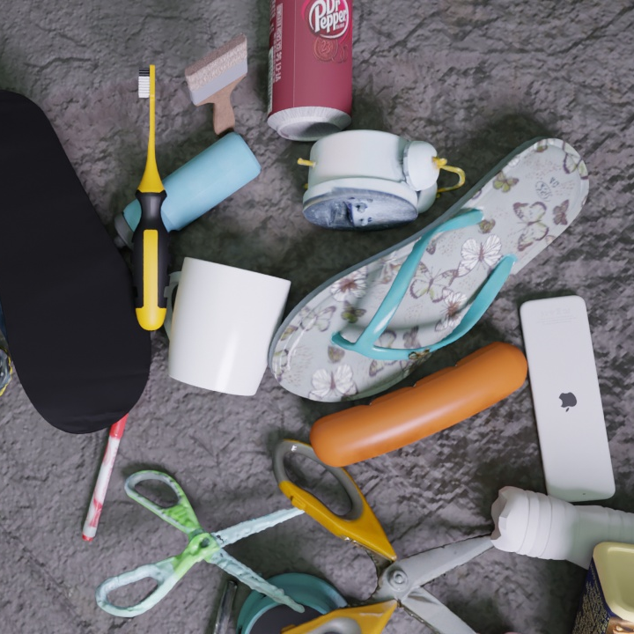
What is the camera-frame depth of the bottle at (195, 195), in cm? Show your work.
Opposite edges: (117, 244), (251, 149)
Physical size parallel to the image plane ≈ 12.9 cm
Size in the image = √((251 - 117)² + (244 - 149)²) = 164 px
Focal length ≈ 810 px
Depth = focal length × physical size / size in the image = 810 × 12.9 / 164 = 63.7 cm
